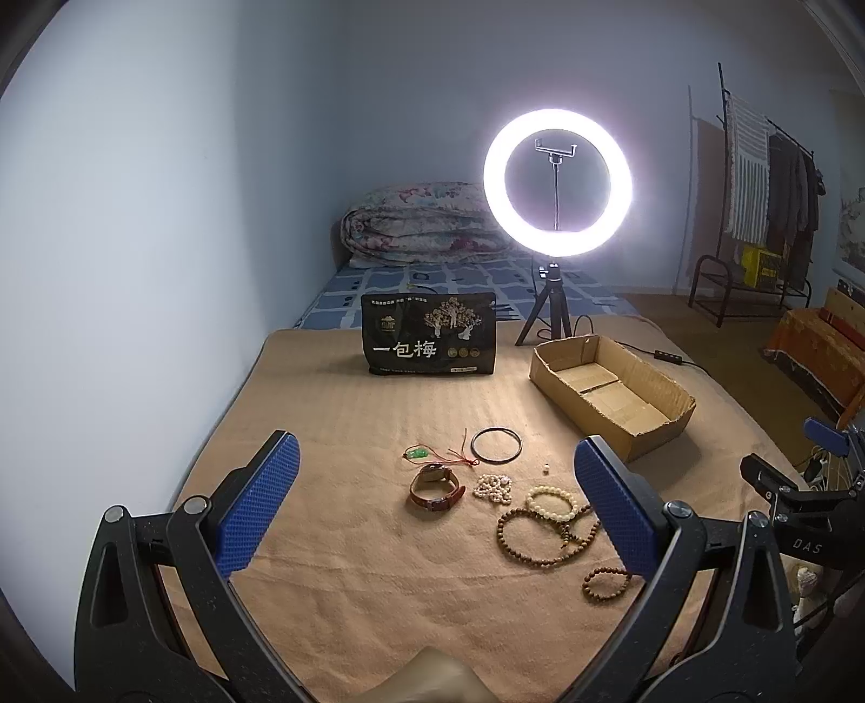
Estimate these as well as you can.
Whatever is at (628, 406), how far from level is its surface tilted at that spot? 5°
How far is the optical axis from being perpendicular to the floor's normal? 29°
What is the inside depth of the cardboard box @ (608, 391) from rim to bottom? 0.059 m
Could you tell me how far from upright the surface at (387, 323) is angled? 15°
